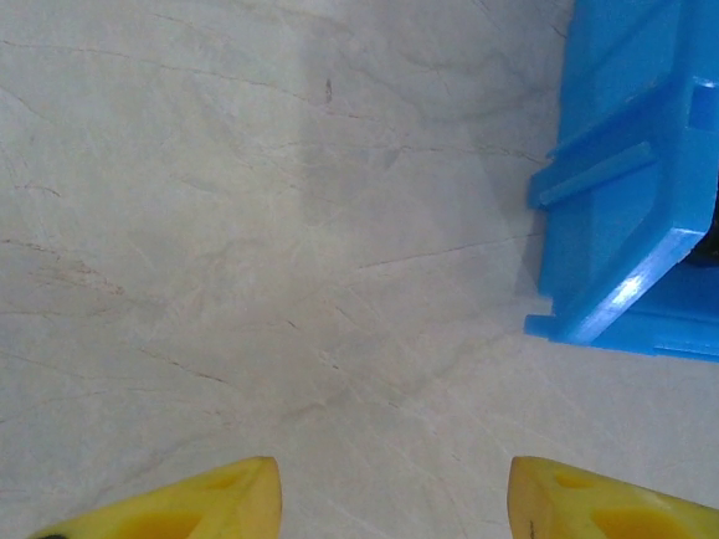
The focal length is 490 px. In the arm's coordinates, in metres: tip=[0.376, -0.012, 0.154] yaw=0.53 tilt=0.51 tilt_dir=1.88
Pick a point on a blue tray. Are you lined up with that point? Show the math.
Blue tray: pixel (655, 71)
Where the gripper would land: (356, 388)
Gap right in the picture ≈ 0.085 m
Gap up in the picture ≈ 0.106 m
Picture right, in the arm's axes = (cos(yaw), sin(yaw)) = (cos(0.53), sin(0.53)) = (0.863, 0.506)
Picture up, in the arm's axes = (-sin(yaw), cos(yaw)) = (-0.506, 0.863)
Move = gap right × picture right + gap up × picture up = 0.085 × (0.863, 0.506) + 0.106 × (-0.506, 0.863) = (0.020, 0.134) m
Target = tip + move = (0.376, -0.012) + (0.020, 0.134) = (0.396, 0.122) m
Length of the move = √(0.020² + 0.134²) = 0.135 m
Lined up (within 0.02 m)? 0.135 ≥ 0.02, so no
